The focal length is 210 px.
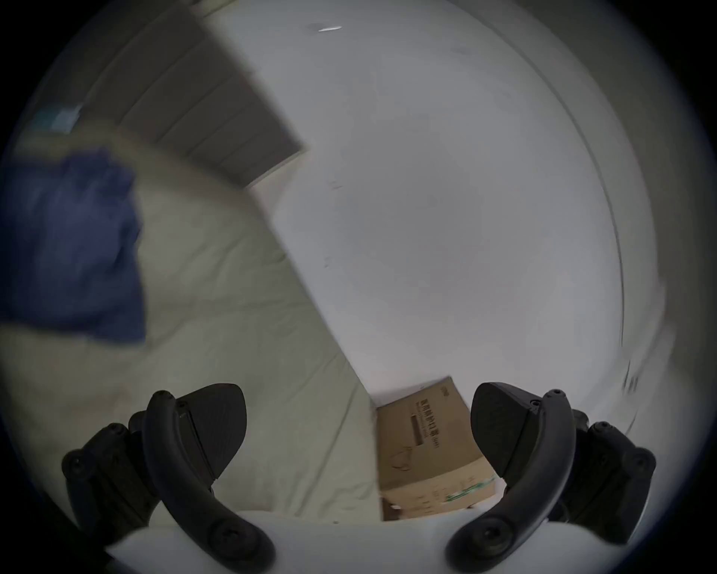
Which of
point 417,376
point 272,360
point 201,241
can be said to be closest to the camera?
point 201,241

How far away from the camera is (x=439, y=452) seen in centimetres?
70.7

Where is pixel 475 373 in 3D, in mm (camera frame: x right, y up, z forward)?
(728, -533, 1130)

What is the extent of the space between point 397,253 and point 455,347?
635mm

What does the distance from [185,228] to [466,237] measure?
3.840ft

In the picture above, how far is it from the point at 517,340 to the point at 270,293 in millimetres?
1407

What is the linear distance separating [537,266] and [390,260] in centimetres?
94.9

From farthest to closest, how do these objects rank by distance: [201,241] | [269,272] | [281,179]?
[281,179] > [269,272] > [201,241]

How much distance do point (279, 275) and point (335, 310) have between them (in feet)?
1.273

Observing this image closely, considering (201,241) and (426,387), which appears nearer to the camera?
(201,241)

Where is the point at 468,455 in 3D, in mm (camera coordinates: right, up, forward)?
(449, -688, 616)

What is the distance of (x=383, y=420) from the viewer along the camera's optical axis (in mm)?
1075

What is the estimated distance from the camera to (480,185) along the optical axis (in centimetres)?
96.3

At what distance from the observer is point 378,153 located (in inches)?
37.91

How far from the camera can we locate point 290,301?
2.623 ft

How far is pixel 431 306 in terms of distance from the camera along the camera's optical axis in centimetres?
107.8

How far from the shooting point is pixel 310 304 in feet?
3.336

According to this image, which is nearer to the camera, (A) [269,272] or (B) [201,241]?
(B) [201,241]

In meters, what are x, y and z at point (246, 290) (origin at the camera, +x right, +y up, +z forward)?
(-0.312, -0.007, 0.540)

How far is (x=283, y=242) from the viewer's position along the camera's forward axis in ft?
3.350

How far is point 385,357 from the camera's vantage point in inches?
44.65

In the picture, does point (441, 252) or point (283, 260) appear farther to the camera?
point (441, 252)

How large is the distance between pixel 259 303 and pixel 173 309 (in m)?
0.300
